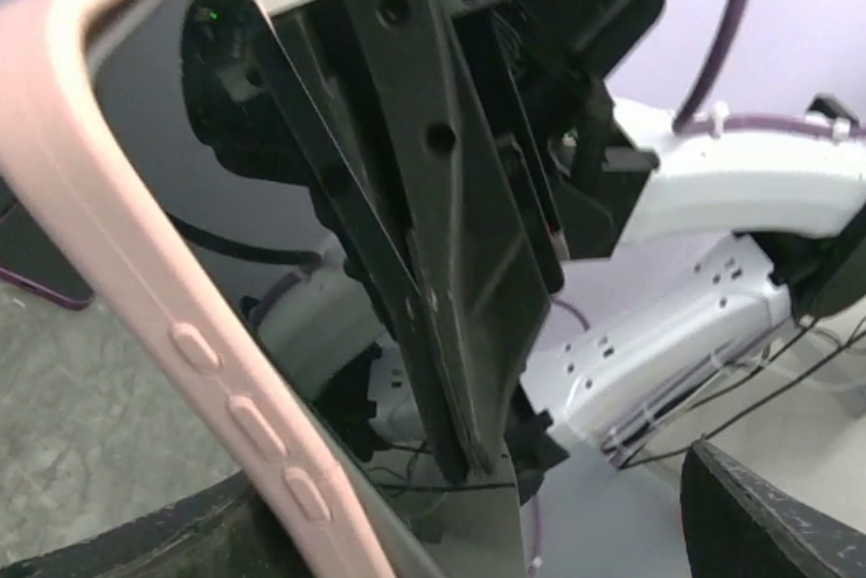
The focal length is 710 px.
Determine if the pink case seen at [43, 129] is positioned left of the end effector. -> yes
